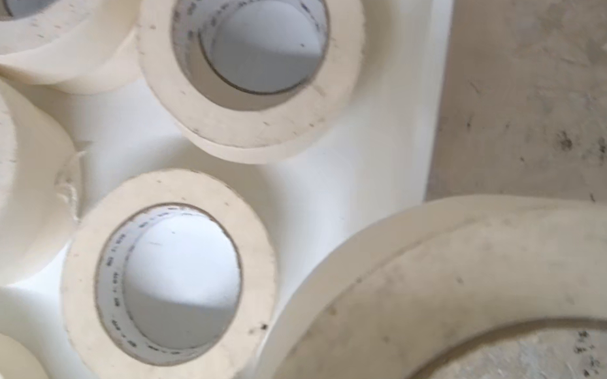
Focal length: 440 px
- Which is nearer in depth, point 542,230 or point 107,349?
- It's point 542,230.
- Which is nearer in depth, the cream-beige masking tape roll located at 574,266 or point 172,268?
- It's the cream-beige masking tape roll located at 574,266.
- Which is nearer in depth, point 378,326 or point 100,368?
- It's point 378,326.
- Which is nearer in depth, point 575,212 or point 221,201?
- It's point 575,212.
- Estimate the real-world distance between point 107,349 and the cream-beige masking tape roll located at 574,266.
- Estimated: 22.5 cm.
